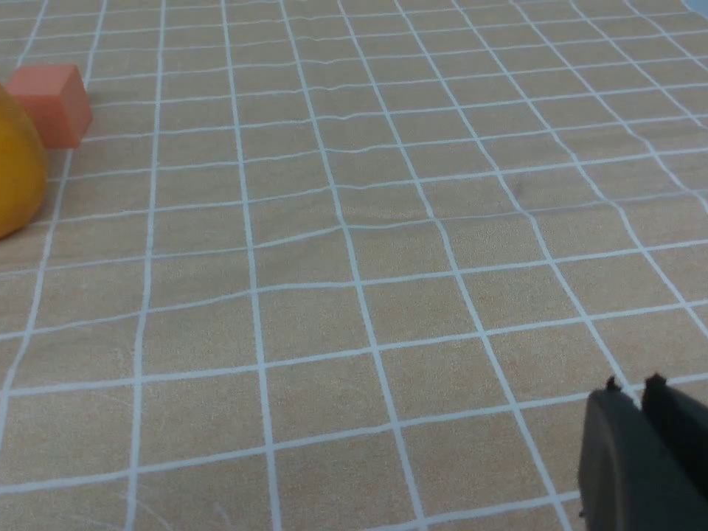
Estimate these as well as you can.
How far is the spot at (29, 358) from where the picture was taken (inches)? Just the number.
10.8
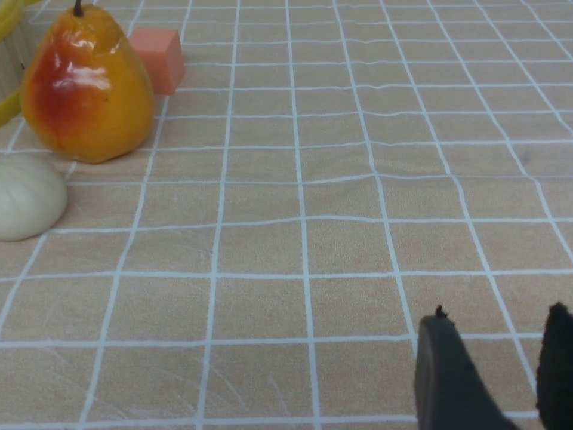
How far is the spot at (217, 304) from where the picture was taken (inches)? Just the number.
10.3
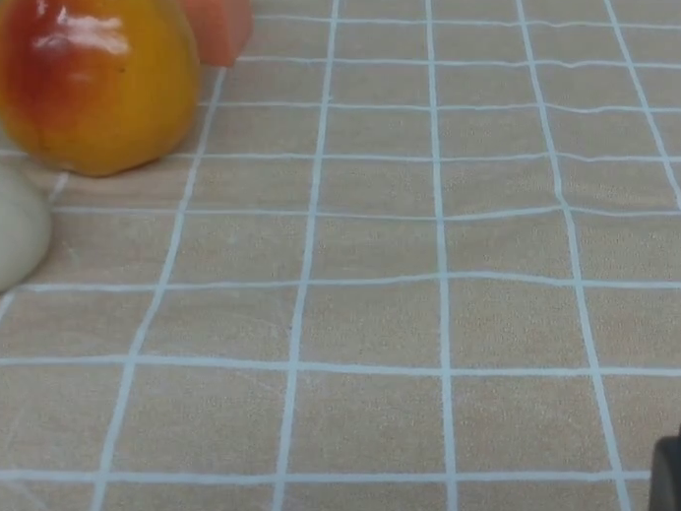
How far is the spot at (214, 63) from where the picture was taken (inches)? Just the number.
16.5
